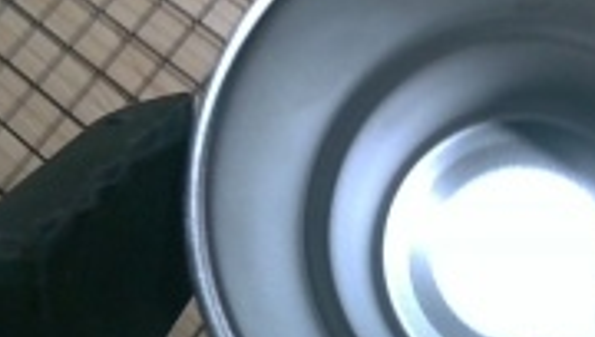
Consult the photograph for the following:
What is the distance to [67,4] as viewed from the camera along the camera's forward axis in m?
0.216

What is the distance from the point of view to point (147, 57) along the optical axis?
8.04 inches

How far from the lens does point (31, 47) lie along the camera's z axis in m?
0.216

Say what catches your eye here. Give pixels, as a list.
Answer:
- shiny metal cup (537, 203)

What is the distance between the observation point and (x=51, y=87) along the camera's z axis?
0.690ft

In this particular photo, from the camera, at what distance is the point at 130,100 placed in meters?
0.202
